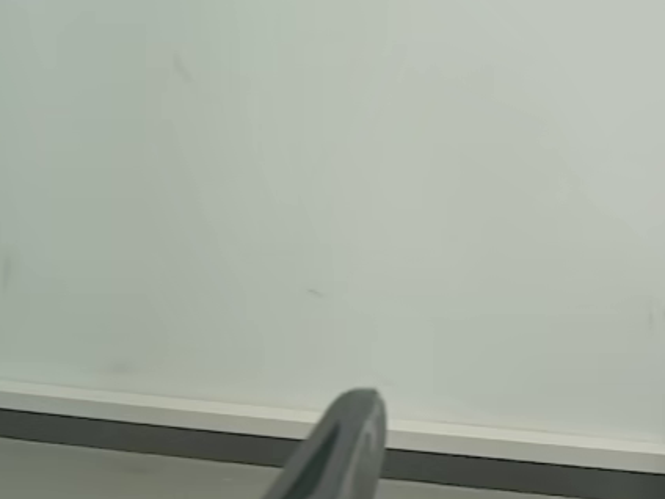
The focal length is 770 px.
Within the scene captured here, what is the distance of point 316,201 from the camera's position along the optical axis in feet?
2.04

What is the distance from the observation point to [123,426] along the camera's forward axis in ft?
2.62

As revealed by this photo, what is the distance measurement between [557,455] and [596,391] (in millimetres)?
72

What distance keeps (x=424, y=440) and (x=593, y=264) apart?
0.23 meters

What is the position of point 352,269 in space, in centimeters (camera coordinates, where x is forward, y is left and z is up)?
(63.8, -1.5, -1.6)

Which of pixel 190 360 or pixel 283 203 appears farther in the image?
pixel 190 360

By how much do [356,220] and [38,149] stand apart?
9.98 inches

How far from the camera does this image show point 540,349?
1.998 ft

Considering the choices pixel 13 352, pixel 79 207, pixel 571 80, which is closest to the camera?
pixel 571 80

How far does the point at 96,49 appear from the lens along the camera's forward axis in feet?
2.06

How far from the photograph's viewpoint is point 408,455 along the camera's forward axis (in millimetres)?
698

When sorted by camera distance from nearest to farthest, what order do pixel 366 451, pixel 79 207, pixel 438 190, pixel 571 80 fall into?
pixel 366 451 < pixel 571 80 < pixel 438 190 < pixel 79 207

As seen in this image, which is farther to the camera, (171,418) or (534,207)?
(171,418)

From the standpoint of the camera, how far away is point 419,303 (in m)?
0.63

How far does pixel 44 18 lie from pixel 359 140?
0.767 feet

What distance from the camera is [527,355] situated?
0.62 metres

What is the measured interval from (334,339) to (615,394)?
0.24 m

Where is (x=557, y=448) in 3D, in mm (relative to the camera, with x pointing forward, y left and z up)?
(634, -188, -170)

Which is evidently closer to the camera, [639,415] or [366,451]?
[366,451]

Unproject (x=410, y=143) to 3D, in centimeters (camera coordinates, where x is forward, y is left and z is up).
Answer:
(57.2, -5.5, 7.6)

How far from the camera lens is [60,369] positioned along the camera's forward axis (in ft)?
2.62

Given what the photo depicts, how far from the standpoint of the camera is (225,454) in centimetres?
77.3

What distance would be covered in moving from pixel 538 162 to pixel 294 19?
0.19m
